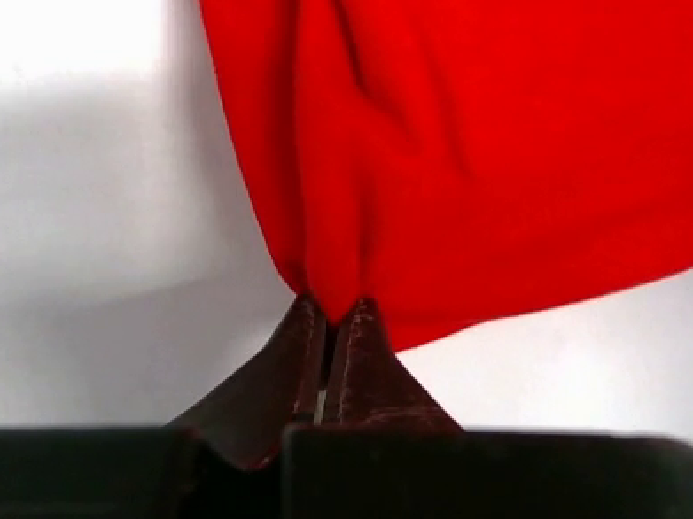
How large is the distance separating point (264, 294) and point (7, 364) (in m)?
0.07

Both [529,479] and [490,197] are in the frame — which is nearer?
[529,479]

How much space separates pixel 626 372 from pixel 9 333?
211 mm

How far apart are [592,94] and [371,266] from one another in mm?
80

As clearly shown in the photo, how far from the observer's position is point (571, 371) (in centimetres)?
25.2

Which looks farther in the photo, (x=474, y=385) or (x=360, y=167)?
(x=474, y=385)

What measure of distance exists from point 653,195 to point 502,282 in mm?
53

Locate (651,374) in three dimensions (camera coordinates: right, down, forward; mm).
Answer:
(119, 45, 269)

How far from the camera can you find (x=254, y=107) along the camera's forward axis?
0.533 feet

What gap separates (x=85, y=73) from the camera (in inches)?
6.25

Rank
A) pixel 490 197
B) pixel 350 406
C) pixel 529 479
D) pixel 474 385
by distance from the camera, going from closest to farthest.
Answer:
pixel 529 479
pixel 350 406
pixel 490 197
pixel 474 385

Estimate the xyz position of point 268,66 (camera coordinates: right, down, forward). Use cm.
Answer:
(-1.8, -4.5, 16.1)

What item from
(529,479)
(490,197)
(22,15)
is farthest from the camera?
(490,197)

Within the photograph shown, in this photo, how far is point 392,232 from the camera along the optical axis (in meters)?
0.17

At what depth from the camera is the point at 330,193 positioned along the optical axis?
16.0cm

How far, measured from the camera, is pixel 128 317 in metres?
0.18

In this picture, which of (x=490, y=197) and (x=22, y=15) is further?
(x=490, y=197)

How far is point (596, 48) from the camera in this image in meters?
0.19

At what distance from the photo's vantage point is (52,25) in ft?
0.50

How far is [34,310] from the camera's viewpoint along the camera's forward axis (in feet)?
0.57

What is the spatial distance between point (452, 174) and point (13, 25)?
10.6 centimetres

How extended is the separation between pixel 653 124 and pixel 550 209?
42 mm

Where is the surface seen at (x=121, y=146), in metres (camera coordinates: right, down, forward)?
(-0.054, -0.027, 0.167)
